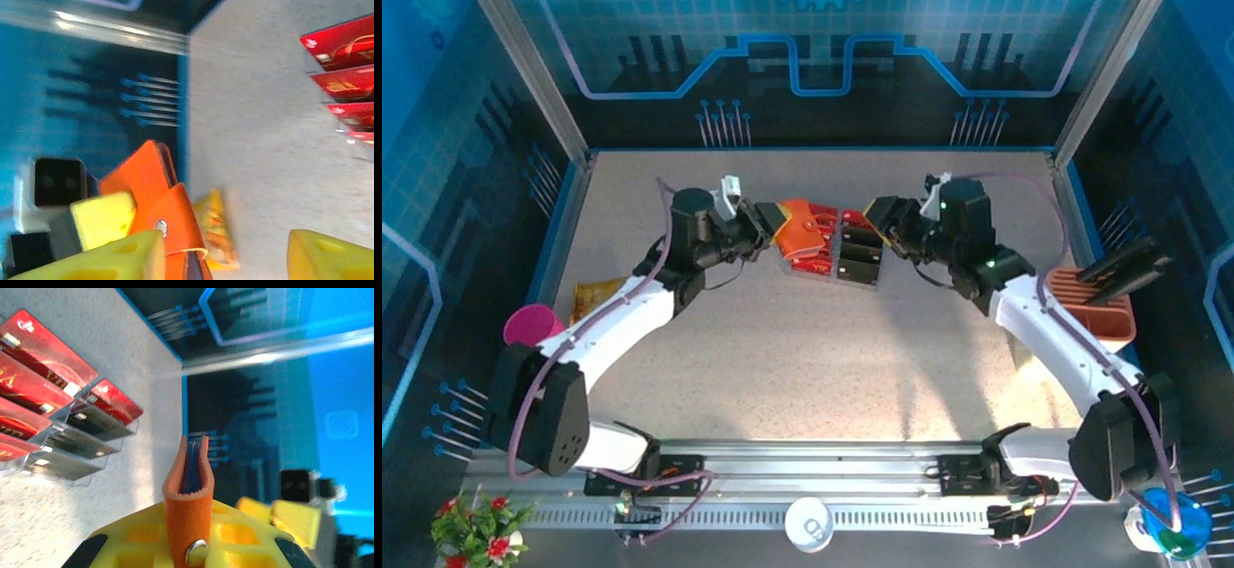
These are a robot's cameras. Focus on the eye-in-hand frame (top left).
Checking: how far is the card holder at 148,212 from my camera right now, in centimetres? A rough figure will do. 21 centimetres
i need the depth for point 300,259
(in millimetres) 79 millimetres
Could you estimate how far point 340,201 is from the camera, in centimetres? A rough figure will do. 38 centimetres
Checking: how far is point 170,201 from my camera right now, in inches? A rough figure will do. 8 inches
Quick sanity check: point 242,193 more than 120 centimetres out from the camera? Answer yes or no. No
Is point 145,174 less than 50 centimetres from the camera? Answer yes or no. Yes
